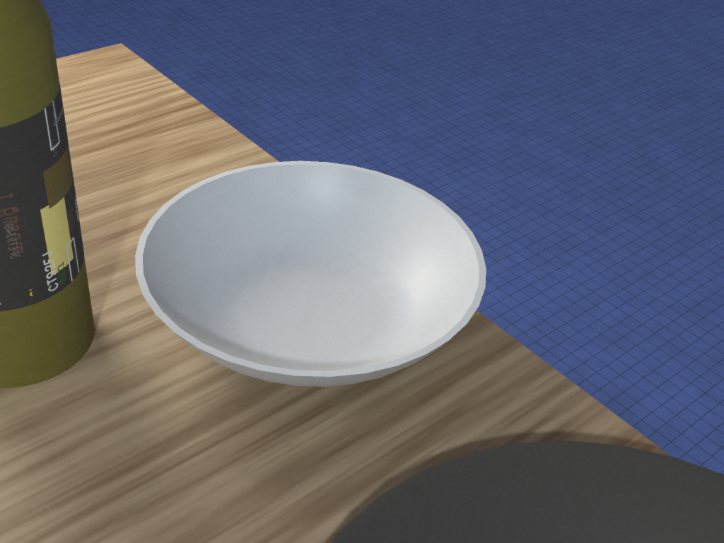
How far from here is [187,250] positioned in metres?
0.403

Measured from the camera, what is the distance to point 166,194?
0.470 m

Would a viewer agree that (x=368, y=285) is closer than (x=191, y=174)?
Yes

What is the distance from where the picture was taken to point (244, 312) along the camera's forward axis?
39.7 centimetres

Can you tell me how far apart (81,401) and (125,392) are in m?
0.017

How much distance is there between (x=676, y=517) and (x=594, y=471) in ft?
0.102

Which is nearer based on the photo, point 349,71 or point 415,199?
point 415,199

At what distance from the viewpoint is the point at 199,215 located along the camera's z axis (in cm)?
41.4

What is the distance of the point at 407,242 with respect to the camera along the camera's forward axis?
425 millimetres

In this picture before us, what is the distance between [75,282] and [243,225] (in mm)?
98

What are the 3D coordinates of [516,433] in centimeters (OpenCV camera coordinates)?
(6.2, 6.5, 35.9)

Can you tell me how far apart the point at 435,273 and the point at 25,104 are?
0.191 m

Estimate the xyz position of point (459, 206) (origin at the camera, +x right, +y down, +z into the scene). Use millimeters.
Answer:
(210, -138, 1926)

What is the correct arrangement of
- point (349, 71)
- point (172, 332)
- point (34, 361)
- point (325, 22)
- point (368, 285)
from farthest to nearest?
point (325, 22) > point (349, 71) > point (368, 285) > point (172, 332) > point (34, 361)

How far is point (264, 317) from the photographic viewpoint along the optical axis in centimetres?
39.5

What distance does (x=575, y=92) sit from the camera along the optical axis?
239.7 cm

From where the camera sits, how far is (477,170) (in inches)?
80.62
